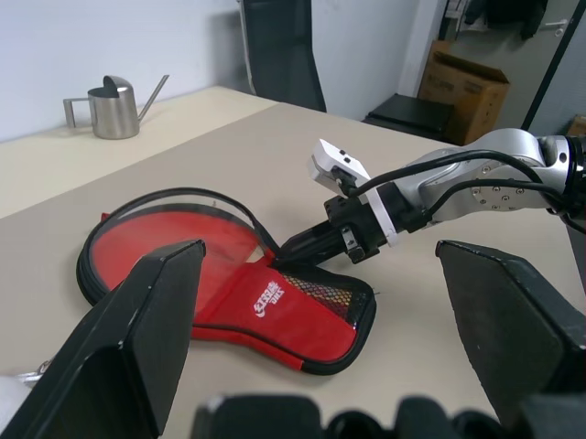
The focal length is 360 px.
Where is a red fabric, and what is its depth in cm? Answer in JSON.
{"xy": [298, 324], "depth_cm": 28.2}
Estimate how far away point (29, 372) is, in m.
0.24
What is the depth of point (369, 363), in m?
0.28
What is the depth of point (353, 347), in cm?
27.0
